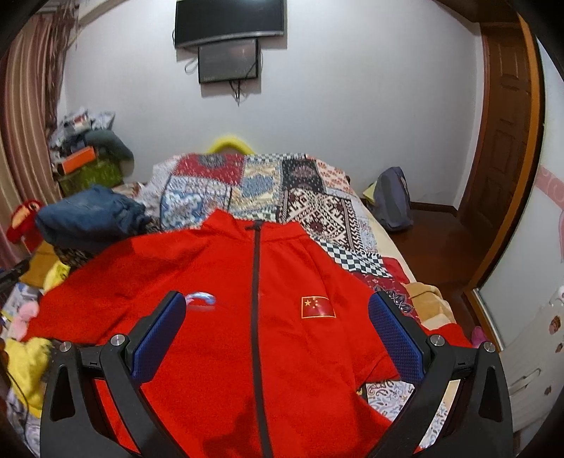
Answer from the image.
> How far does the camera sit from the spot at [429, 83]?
~100.3cm
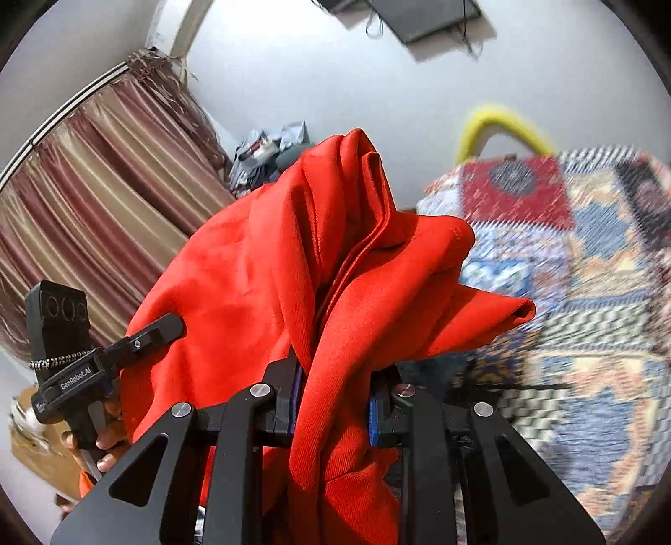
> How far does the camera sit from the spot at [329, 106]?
~119.1cm
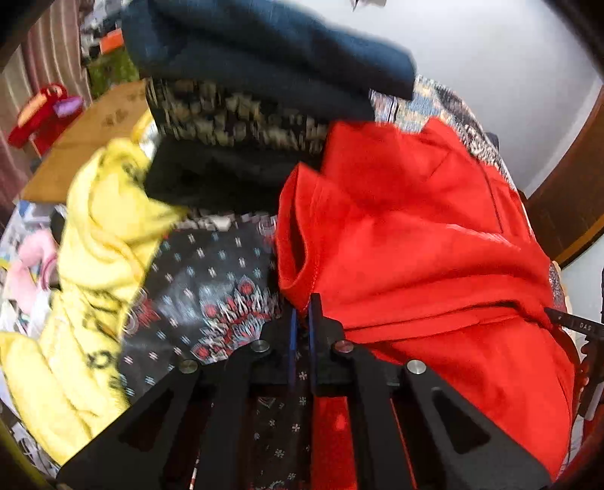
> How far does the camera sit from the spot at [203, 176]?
~19.6cm
